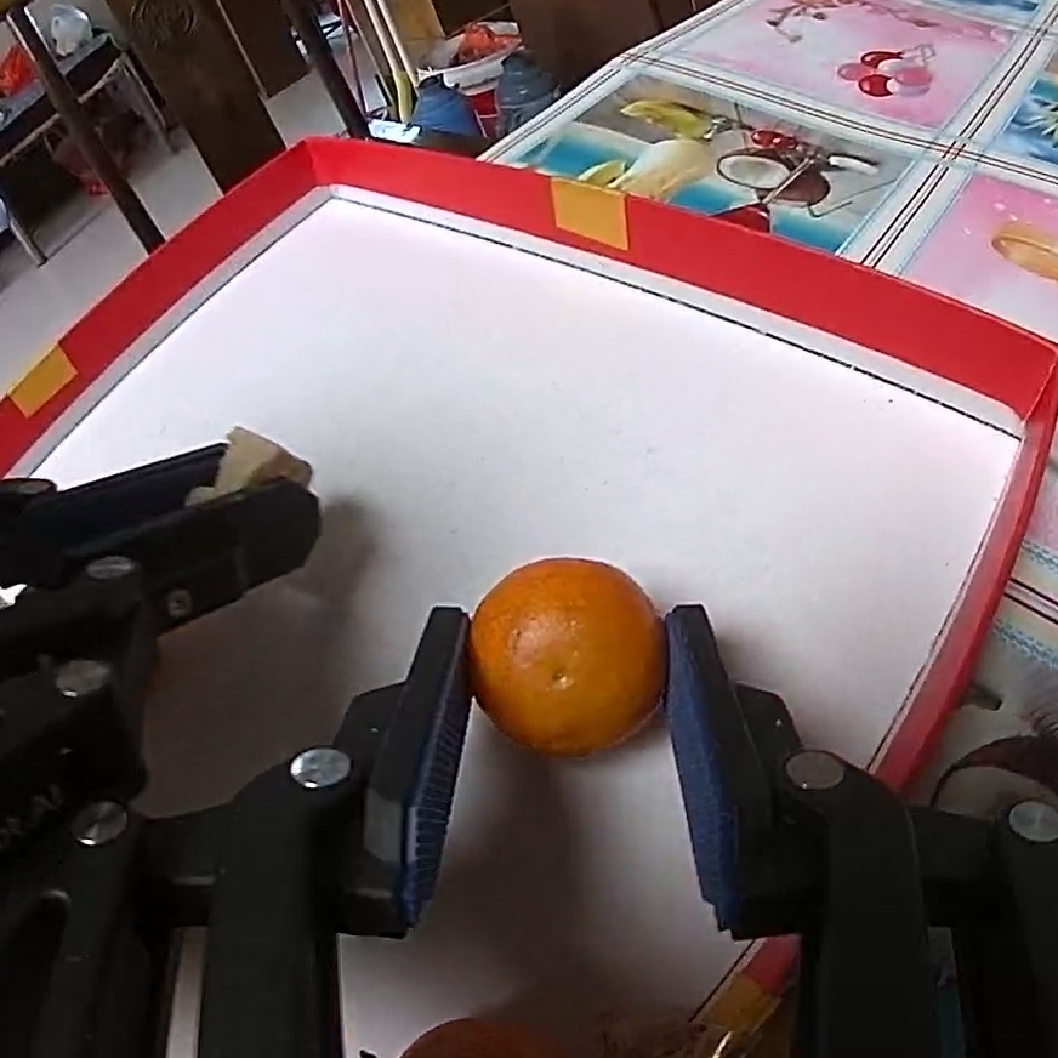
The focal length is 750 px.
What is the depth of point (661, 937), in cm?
9.5
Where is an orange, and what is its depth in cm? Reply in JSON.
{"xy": [567, 642], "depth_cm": 10.6}
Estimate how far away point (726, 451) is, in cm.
15.0
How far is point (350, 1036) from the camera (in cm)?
9.1
